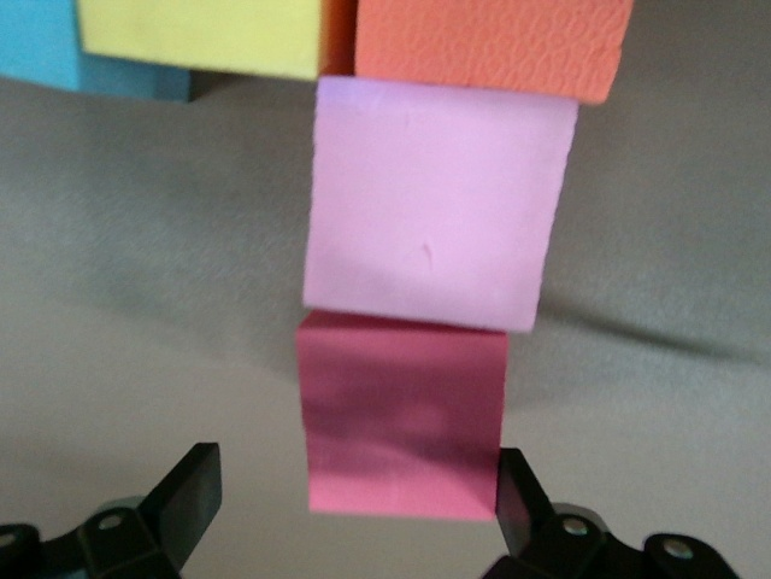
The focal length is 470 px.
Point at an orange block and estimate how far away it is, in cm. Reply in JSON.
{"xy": [552, 47], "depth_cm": 10.3}
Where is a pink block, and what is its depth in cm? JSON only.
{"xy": [437, 180], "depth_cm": 11.6}
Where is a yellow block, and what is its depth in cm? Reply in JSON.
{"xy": [295, 39], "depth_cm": 10.8}
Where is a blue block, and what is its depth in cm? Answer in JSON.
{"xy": [41, 53], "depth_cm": 11.6}
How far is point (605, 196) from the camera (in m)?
0.168
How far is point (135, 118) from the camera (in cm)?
17.5
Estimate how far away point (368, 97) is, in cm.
11.2
